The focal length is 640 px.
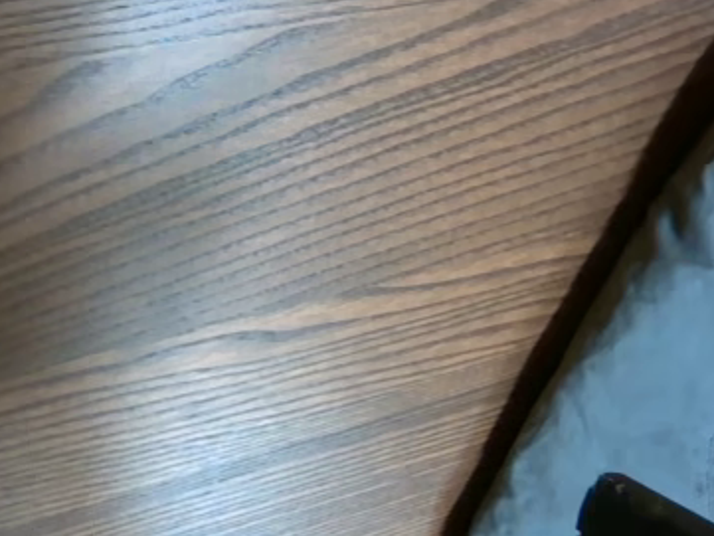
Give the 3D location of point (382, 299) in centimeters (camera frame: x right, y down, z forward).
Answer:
(1.1, 1.5, 31.6)

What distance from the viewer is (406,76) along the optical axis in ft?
0.941

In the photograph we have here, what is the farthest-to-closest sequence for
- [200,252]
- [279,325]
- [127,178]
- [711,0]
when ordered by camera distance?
[711,0] → [279,325] → [200,252] → [127,178]

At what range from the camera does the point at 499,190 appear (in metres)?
0.323

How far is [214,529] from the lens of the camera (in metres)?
0.319

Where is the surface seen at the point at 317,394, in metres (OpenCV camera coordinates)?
(-0.020, 0.063, 0.318)

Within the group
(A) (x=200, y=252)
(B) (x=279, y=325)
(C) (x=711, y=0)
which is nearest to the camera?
(A) (x=200, y=252)

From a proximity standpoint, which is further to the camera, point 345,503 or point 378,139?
point 345,503

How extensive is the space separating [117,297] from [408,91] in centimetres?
15.6

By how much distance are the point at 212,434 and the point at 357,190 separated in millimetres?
134

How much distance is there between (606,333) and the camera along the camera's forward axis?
340 mm

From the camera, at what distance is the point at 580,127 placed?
329mm

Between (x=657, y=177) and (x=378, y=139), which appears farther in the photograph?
(x=657, y=177)

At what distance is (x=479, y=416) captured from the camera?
36.2 centimetres

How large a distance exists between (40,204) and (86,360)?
0.071 meters

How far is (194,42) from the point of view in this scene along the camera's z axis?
249 millimetres

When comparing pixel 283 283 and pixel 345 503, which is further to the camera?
pixel 345 503

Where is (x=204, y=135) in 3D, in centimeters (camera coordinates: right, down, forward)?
(-6.3, -5.5, 26.1)

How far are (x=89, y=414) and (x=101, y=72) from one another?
14.8 cm

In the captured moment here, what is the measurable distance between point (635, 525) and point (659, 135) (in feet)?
1.003

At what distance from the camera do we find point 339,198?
292 millimetres

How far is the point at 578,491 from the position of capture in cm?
35.7

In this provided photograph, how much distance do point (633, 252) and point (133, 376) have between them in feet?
0.834
